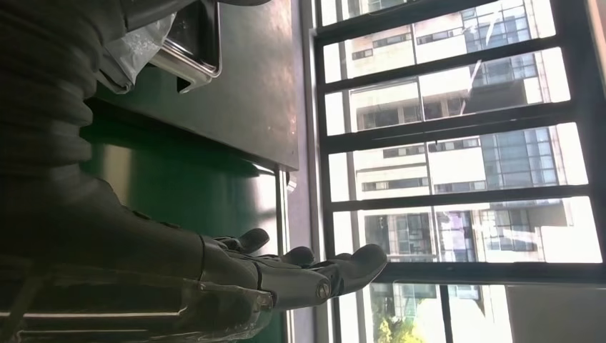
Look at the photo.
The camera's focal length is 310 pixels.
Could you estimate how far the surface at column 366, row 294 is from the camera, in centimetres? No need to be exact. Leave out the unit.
214
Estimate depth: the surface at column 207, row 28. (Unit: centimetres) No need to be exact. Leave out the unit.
30
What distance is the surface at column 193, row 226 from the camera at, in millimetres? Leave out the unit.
412
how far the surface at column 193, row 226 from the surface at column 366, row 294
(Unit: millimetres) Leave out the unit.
1976
